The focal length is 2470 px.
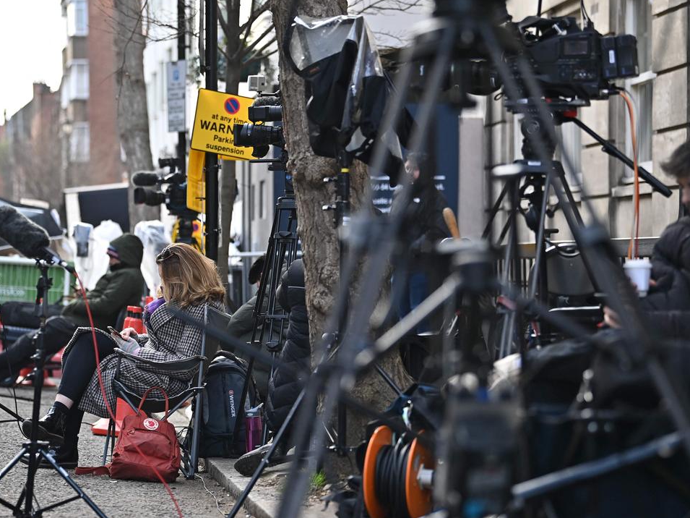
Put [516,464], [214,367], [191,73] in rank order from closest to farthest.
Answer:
[516,464] → [214,367] → [191,73]

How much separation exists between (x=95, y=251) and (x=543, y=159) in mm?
30500

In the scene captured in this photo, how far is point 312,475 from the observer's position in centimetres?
1277

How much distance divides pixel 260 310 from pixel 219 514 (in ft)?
13.8

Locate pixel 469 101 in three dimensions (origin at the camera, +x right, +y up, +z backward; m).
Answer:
(0.36, 0.45, -7.07)

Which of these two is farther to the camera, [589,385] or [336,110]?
[336,110]

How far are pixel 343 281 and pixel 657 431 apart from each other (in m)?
1.28

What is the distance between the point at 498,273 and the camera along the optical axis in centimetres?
1850

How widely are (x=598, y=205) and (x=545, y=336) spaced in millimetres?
14843

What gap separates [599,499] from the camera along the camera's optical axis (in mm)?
7500

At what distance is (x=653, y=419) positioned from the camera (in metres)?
6.38

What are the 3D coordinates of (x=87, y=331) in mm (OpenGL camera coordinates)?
(-1703, -479, -16312)

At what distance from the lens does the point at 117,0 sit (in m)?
33.4

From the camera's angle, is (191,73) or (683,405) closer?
(683,405)

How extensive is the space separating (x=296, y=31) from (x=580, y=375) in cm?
459

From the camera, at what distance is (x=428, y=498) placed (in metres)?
10.1

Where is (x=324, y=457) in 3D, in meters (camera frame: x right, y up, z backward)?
(-0.10, -0.98, -12.17)

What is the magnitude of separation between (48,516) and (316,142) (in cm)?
235

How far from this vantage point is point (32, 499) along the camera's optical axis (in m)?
12.7

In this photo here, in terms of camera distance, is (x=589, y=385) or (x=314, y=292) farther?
(x=314, y=292)

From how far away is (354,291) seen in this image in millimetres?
13281

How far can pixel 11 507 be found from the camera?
40.5 feet

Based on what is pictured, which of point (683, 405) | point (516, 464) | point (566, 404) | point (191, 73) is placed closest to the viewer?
point (683, 405)
